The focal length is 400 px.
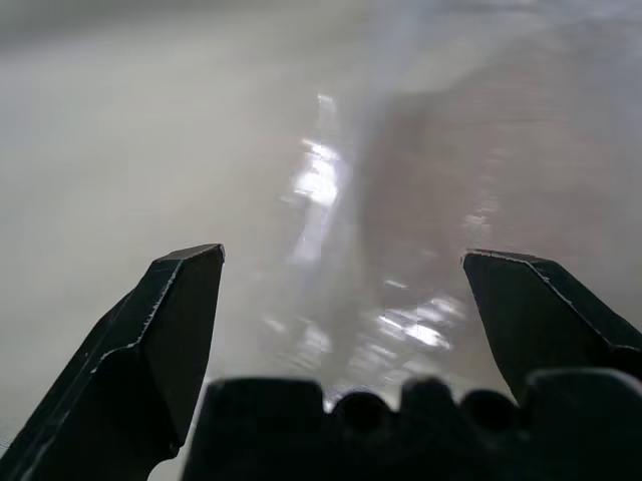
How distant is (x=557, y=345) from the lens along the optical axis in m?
0.068

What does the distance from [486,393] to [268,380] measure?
0.099 feet

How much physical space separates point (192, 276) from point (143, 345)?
0.068ft

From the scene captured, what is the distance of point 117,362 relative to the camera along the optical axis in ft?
0.187

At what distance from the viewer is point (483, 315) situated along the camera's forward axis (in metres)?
0.094

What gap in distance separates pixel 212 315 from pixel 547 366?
0.223 feet

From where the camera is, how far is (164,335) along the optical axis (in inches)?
2.49

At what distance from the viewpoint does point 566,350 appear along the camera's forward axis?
0.216 ft

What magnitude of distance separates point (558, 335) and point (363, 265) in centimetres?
9.7

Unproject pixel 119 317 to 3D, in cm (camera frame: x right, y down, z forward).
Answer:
(-3.1, 1.2, 6.2)

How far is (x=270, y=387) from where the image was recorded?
5.5 centimetres

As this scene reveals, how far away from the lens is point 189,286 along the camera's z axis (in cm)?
7.5

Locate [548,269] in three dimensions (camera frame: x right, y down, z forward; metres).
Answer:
(0.044, 0.006, 0.074)

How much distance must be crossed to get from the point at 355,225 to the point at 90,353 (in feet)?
0.408

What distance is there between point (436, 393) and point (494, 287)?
1.60 inches

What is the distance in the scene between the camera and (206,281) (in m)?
0.086

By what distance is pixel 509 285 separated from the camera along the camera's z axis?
3.21 inches

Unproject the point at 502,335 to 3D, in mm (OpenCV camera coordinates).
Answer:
(39, 21, 84)
